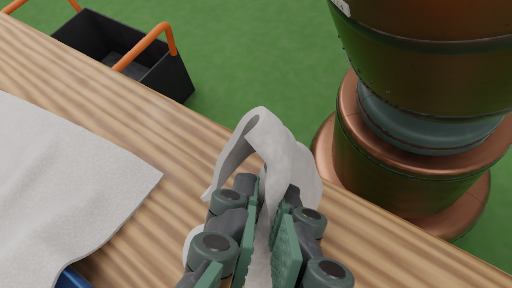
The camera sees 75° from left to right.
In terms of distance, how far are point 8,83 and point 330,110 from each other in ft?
3.451

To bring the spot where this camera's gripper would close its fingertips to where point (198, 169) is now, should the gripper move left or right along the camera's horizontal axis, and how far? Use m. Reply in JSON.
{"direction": "left", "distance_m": 0.076}

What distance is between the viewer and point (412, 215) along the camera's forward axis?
86.0 cm

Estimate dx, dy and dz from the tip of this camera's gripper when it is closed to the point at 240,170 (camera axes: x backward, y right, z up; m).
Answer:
(-0.242, -0.023, 0.002)

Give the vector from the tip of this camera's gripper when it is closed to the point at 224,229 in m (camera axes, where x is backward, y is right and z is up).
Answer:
(0.046, -0.015, 0.004)

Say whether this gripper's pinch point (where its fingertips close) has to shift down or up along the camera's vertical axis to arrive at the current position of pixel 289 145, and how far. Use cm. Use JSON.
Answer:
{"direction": "up", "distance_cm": 3.4}

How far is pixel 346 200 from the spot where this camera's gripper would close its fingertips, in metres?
0.228

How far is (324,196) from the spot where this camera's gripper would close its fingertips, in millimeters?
224

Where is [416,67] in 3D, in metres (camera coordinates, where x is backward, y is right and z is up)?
(-0.408, 0.196, 0.093)

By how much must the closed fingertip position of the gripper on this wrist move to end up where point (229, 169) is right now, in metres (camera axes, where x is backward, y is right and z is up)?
(-0.050, -0.021, 0.018)

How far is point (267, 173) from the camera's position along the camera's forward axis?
0.154 metres

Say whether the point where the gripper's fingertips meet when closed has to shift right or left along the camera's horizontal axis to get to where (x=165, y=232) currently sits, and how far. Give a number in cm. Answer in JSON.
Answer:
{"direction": "left", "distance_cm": 10.7}

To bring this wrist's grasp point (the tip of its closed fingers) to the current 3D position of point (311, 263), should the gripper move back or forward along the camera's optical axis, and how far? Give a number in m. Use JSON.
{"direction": "back", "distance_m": 0.058}

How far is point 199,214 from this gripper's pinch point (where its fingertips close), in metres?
0.235

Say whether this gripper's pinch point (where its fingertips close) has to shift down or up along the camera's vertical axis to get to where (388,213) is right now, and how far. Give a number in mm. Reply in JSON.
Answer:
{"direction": "down", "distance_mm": 40}

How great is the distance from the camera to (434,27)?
1.120ft

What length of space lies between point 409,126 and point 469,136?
107mm

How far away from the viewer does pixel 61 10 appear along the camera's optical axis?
195.2 cm

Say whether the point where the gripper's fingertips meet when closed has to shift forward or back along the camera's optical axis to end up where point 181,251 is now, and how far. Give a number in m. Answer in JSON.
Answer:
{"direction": "forward", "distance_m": 0.201}

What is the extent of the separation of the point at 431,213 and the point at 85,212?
809mm
